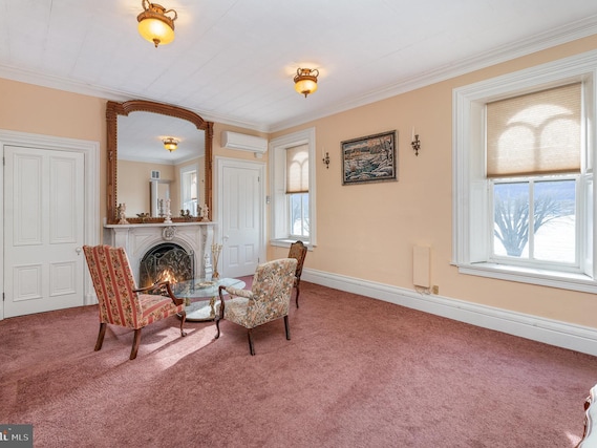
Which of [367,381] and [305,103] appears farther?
[305,103]

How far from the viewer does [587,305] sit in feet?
9.31

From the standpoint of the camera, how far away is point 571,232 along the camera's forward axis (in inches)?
122

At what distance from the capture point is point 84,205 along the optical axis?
4.17 metres

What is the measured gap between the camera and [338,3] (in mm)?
2515

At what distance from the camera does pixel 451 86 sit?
3.69 m

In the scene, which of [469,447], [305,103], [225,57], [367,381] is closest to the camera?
[469,447]

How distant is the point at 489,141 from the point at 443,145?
1.58ft

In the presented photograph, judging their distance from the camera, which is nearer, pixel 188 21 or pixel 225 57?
pixel 188 21

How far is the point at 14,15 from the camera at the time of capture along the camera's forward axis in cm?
266

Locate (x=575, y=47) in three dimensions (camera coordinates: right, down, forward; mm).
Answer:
(2534, -1615, 2869)

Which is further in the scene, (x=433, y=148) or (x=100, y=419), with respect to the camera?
(x=433, y=148)

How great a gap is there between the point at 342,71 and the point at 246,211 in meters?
3.13

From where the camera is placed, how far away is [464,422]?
190 centimetres

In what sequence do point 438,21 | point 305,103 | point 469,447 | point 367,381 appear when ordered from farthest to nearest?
1. point 305,103
2. point 438,21
3. point 367,381
4. point 469,447

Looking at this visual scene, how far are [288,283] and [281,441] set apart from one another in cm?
141

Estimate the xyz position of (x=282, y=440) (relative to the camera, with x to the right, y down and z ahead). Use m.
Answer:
(-0.09, 1.21, 1.74)

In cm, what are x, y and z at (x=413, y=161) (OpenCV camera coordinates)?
(150, -82, 405)

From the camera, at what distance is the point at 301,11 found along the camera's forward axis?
2.60m

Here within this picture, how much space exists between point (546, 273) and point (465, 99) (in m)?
2.05

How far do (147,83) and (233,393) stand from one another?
3900mm

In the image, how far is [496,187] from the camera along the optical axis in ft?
11.9

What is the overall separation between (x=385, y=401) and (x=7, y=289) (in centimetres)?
439
